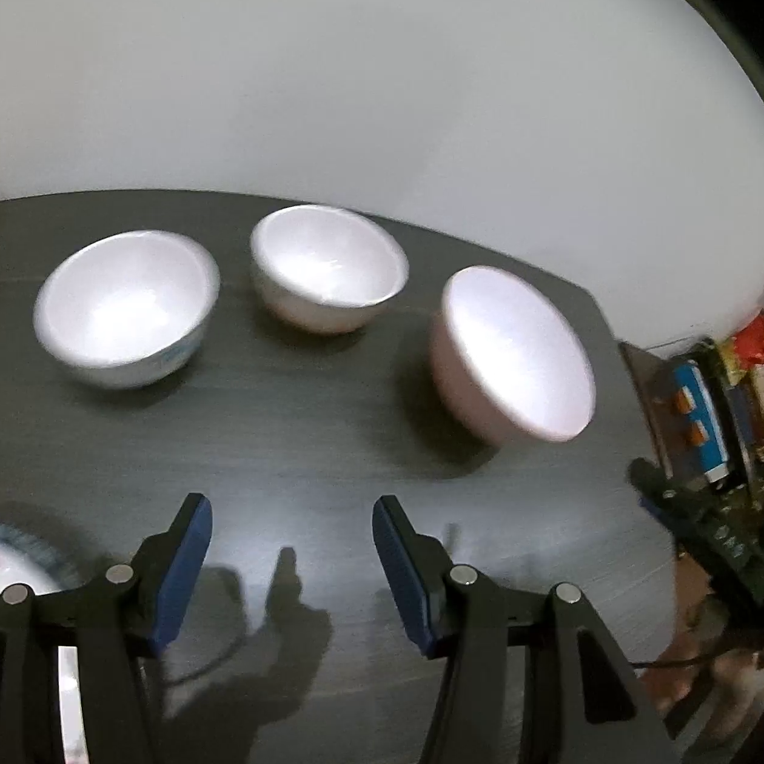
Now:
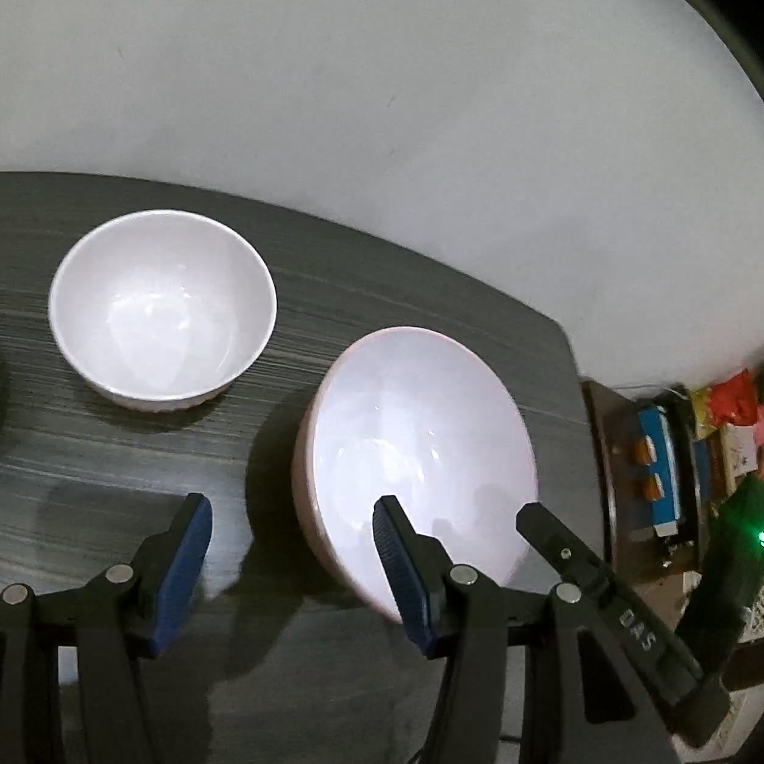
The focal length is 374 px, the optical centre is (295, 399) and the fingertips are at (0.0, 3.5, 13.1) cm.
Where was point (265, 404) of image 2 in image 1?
[388, 351]
